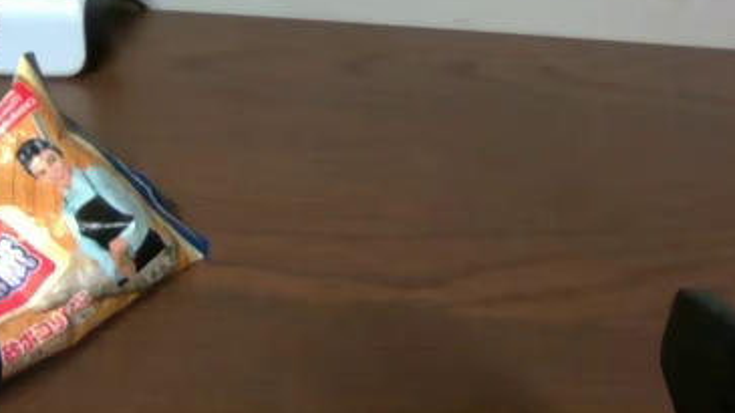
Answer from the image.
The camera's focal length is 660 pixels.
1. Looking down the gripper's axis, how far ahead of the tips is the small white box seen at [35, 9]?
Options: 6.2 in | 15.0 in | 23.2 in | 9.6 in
15.0 in
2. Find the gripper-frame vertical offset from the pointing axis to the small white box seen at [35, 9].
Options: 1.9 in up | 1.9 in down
1.9 in down
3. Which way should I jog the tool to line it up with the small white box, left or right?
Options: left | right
left
